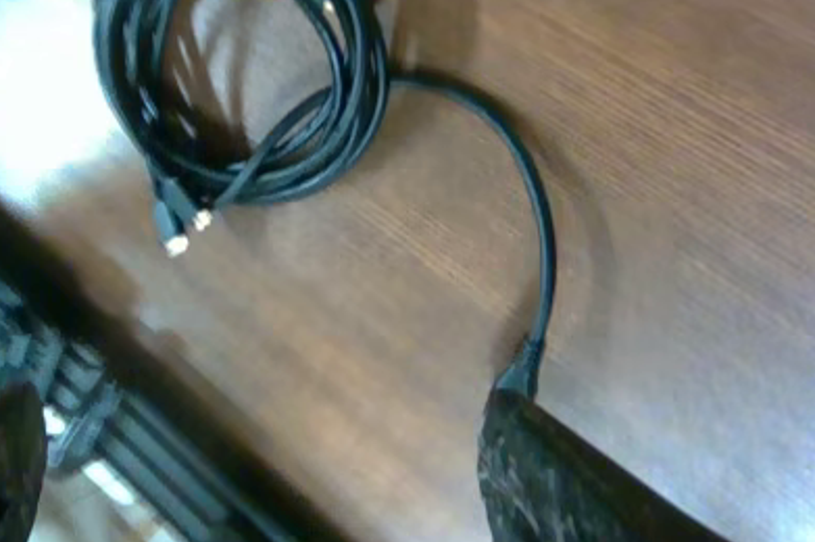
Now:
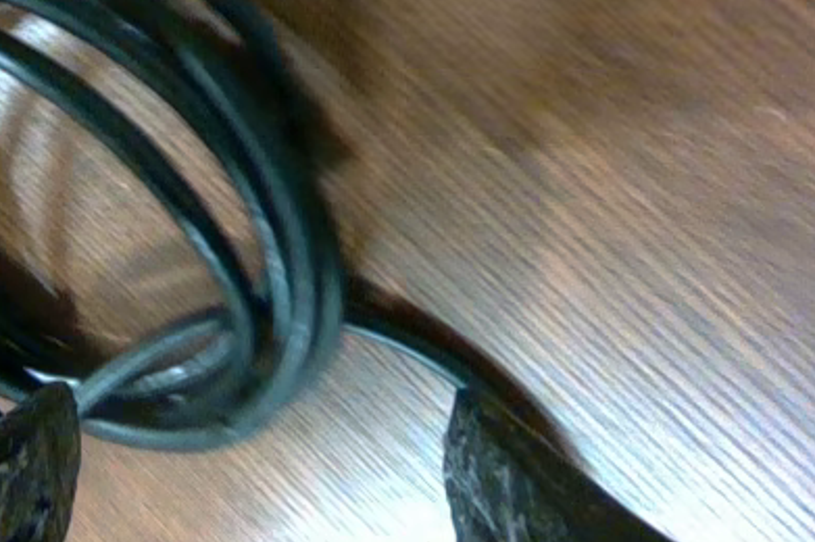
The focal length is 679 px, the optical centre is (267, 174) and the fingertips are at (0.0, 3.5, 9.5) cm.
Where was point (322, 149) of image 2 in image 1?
out of view
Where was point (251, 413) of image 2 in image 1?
[346, 138]
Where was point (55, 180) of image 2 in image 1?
[234, 62]
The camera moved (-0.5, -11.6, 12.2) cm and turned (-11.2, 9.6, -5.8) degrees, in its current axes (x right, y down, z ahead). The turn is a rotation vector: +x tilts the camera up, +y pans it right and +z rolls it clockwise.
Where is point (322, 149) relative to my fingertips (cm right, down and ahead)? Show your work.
Match in image 1: out of view, so can't triangulate
Estimated depth ~ 13.7 cm
Right of the camera = (x - centre x) * depth / focal length = (322 - 267) * 13.7 / 679 = 1.1 cm
Down from the camera = (y - centre y) * depth / focal length = (149 - 174) * 13.7 / 679 = -0.5 cm
Offset = (right, down, depth) - fingertips = (1.1, -0.5, 13.7) - (0.0, 3.5, 9.5) = (1.1, -4.0, 4.2) cm
Is that point where the fingertips would close? no
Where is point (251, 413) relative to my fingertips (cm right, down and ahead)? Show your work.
Match in image 1: (346, 138)
Lens distortion: small
With the camera's turn undone = (346, 138) rotated by (11.2, -9.6, 5.8) degrees = (242, 5)
Disparity in y = 5 - 413 = -408 px
Pixels from centre = 5 - 174 = -169 px
Depth = (focal length * move down - pixels from centre * move ahead) / disparity = (679 * (-11.6) - (-169) * 12.2) / (-408) = (-7876.4 - (-2061.8)) / (-408) = -5814.6 / (-408) = 14.3 cm
Right of the camera = (x - centre x) * depth / focal length = (251 - 267) * 14.3 / 679 = -0.3 cm
Down from the camera = (y - centre y) * depth / focal length = (413 - 174) * 14.3 / 679 = 5.0 cm
Offset = (right, down, depth) - fingertips = (-0.3, 5.0, 14.3) - (0.0, 3.5, 9.5) = (-0.3, 1.5, 4.8) cm
Is that point where the fingertips would close? no
